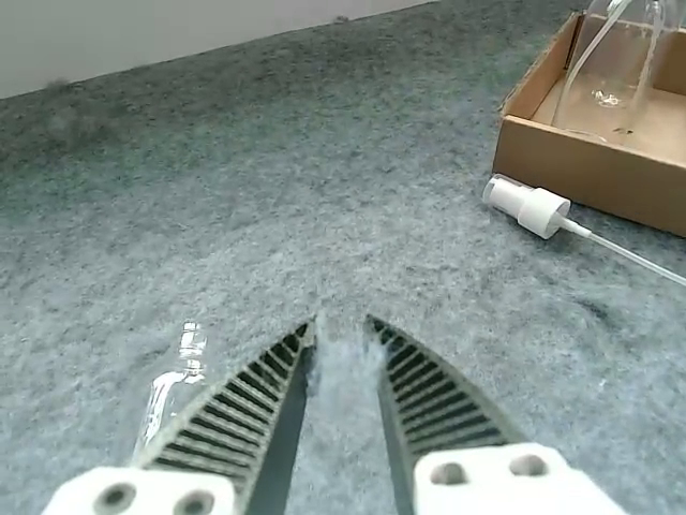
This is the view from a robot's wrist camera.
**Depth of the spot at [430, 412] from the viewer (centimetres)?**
9.8 cm

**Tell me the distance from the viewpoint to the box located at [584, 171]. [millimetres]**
264 mm

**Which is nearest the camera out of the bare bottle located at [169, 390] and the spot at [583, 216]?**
The bare bottle located at [169, 390]

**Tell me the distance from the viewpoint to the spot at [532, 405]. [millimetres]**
202 mm

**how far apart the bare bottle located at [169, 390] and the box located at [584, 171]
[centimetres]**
23.7 cm

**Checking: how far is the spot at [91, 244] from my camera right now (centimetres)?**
28.1 cm

